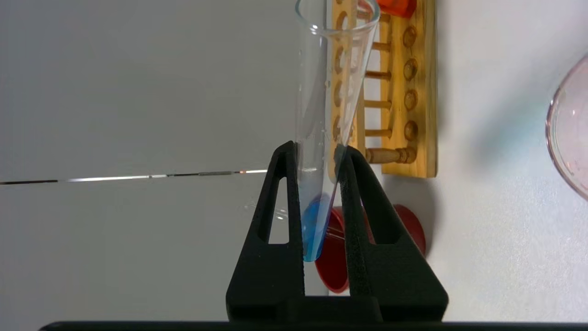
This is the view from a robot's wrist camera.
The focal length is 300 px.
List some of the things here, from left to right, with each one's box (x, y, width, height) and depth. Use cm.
red cup: [315, 205, 111, 88]; 31.4 cm
wooden test tube rack: [349, 0, 88, 177]; 29.3 cm
clear glass bowl: [546, 55, 42, 145]; 15.7 cm

